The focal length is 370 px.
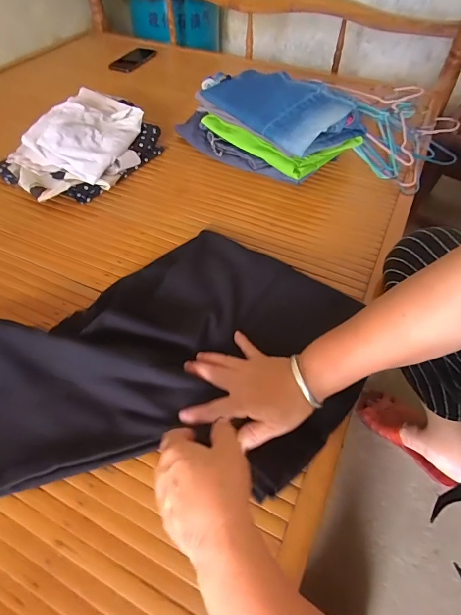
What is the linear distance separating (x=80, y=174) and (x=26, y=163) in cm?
10.7

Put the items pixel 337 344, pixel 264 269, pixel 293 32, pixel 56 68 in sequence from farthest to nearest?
pixel 293 32 > pixel 56 68 > pixel 264 269 > pixel 337 344

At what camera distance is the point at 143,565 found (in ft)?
1.179

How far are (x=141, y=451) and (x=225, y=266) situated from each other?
267 millimetres

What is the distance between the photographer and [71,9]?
1120 millimetres

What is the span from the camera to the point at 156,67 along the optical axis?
1.030 metres

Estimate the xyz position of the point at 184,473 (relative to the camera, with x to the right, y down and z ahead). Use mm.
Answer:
(-33, 120, 277)

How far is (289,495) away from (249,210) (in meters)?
0.462

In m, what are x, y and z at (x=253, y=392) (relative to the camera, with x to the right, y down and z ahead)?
(0.025, 0.089, 0.397)

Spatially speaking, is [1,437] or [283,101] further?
[283,101]

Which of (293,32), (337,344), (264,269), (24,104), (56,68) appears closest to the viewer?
(337,344)

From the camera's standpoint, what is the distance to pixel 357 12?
941 millimetres

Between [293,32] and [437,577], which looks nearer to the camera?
[437,577]

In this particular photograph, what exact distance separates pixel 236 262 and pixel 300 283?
0.101 meters

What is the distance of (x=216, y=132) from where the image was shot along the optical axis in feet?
2.438

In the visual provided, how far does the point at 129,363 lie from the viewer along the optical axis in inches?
16.88

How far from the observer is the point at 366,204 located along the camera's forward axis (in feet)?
2.239

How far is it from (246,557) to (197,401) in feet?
0.681

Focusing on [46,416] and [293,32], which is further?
[293,32]

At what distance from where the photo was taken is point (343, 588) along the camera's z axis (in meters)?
0.591

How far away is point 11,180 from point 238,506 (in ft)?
2.292

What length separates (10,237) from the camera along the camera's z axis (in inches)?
24.37

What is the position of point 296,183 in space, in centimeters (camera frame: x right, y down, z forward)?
(12.7, -23.9, 69.8)
